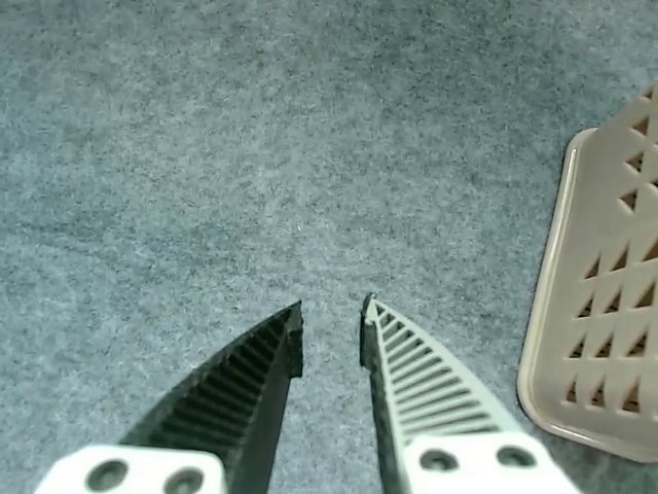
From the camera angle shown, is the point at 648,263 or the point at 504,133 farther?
the point at 504,133

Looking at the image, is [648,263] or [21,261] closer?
[648,263]

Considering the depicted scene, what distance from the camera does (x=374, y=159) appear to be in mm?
217

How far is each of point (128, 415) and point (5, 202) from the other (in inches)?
4.17

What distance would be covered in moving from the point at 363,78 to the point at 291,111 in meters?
0.040

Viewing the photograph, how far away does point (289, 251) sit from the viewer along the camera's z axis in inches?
8.02

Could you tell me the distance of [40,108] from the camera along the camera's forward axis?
21.2 centimetres

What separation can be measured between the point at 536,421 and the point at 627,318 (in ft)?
0.222

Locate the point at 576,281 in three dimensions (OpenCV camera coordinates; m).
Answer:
(0.097, 0.013, 0.182)

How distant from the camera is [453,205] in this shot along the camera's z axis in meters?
0.215

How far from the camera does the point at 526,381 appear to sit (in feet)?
0.636

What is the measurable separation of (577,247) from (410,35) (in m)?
0.130

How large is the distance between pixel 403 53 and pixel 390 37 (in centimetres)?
1.1

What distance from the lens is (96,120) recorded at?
21.2cm

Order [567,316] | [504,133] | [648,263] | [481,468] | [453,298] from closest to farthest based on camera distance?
[481,468], [648,263], [567,316], [453,298], [504,133]

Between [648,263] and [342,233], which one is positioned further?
[342,233]

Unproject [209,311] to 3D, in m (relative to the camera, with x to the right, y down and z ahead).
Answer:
(-0.050, 0.027, 0.195)

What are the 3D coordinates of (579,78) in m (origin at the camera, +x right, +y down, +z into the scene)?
(0.127, -0.085, 0.235)

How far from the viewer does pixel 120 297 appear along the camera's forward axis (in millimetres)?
194

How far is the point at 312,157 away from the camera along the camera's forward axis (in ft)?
0.705

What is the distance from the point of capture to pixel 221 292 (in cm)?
19.7

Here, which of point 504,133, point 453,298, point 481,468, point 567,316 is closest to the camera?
point 481,468

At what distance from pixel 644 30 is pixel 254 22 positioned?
0.673 feet
